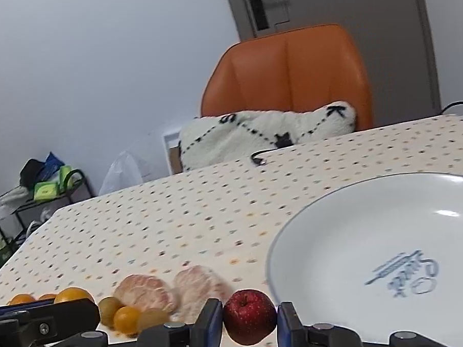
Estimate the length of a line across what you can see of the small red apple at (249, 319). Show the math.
Real span ~ 2.1 cm
Endpoints: (249, 289), (249, 345)
Apparent span = 345 - 289 = 56 px
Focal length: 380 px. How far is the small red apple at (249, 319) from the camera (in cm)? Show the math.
Depth = focal length * real span / apparent span = 380 * 2.1 / 56 = 14.2 cm
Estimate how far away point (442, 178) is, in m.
0.302
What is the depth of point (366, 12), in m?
1.471
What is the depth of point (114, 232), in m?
0.481
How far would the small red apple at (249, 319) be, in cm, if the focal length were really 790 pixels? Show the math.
Depth = focal length * real span / apparent span = 790 * 2.1 / 56 = 29.6 cm
